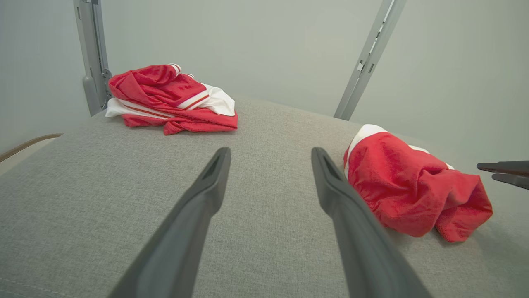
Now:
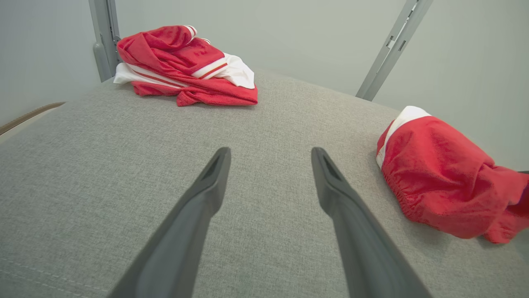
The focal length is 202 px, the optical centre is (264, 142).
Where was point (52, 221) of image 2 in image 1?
[52, 243]
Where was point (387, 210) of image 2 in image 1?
hidden
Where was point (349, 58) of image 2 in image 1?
[325, 81]
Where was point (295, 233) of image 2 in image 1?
[270, 242]
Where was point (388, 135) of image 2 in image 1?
[349, 150]
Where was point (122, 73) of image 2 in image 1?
[113, 107]
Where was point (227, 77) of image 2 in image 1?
[209, 106]
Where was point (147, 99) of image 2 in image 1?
[136, 130]
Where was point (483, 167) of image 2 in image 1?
[423, 173]
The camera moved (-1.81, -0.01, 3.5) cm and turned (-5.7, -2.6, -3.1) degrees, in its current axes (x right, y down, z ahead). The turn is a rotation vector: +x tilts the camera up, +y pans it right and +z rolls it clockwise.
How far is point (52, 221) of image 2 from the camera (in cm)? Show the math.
In image 1: (52, 243)
Lens distortion: too large to triangulate
Estimated depth ≈ 15.4 cm
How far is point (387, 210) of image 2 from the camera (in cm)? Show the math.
In image 1: hidden, so can't triangulate
Estimated depth ≈ 22.9 cm
